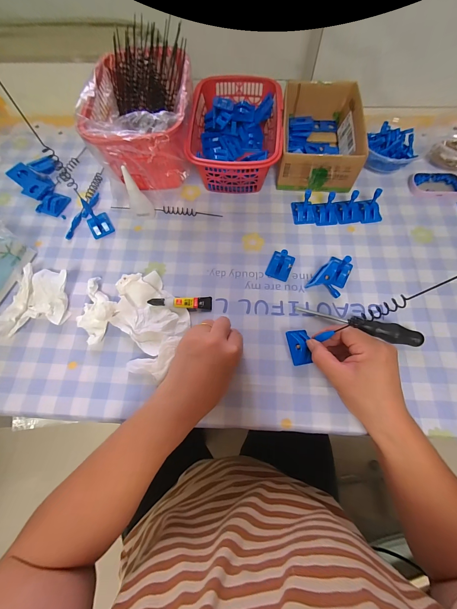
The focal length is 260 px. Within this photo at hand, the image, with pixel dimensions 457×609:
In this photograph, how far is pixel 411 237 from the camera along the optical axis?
405mm

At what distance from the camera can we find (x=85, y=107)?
14.57 inches

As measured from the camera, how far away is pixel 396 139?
44.4 centimetres

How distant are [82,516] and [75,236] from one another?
14.84 inches

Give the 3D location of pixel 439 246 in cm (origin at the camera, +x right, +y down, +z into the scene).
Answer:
(32.8, -9.0, 39.9)

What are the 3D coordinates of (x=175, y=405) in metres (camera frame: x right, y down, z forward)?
(-0.052, 0.099, 0.252)

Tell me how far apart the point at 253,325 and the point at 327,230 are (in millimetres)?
201

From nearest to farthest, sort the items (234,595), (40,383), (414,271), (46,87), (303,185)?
1. (234,595)
2. (40,383)
3. (414,271)
4. (303,185)
5. (46,87)

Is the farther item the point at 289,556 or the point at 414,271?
the point at 414,271

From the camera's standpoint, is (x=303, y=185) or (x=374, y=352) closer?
(x=374, y=352)

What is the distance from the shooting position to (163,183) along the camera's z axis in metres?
0.411

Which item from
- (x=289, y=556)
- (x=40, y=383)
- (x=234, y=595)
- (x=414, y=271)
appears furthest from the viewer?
(x=414, y=271)

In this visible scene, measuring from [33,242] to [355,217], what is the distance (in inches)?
20.75

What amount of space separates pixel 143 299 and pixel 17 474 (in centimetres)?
120.4

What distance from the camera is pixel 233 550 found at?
0.247m

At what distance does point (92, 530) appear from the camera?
23.1 cm

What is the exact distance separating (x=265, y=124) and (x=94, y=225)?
1.210 feet

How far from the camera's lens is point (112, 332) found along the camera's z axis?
0.361m

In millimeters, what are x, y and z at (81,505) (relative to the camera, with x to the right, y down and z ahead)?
(-133, 182, 231)

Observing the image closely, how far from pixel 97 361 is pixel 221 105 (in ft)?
1.550

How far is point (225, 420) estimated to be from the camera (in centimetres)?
31.4

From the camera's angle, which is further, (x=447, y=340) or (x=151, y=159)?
(x=151, y=159)

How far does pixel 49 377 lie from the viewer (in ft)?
1.113
